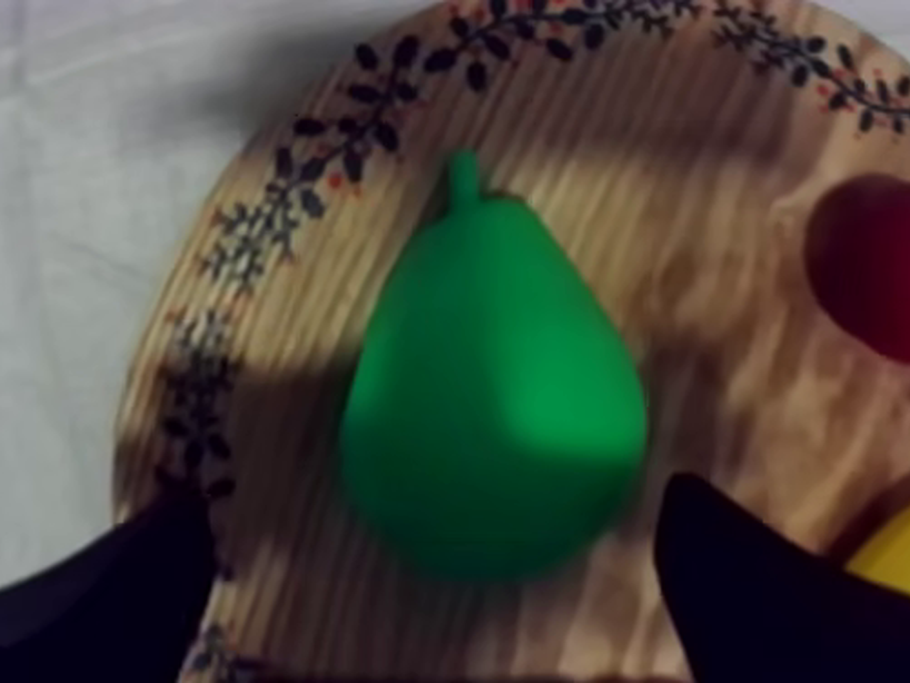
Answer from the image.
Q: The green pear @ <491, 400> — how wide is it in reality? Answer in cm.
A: Approximately 5.9 cm
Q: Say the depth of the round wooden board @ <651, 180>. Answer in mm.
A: Approximately 169 mm
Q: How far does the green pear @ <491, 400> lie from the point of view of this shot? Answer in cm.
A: Approximately 11.8 cm
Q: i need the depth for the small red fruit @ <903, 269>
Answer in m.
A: Approximately 0.141 m
